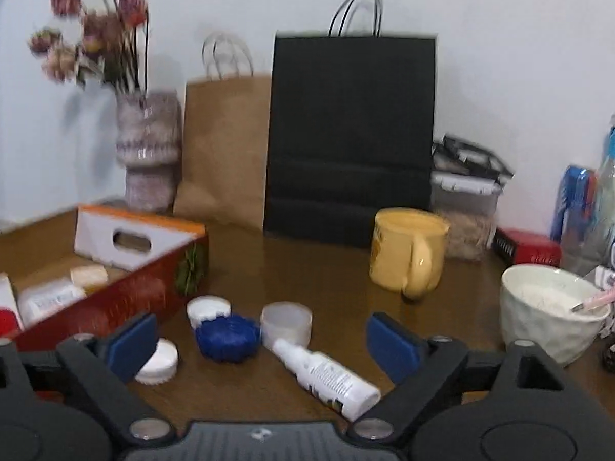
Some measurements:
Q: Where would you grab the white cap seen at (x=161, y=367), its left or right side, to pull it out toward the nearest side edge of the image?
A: left
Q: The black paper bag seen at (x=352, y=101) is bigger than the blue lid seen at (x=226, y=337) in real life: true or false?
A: true
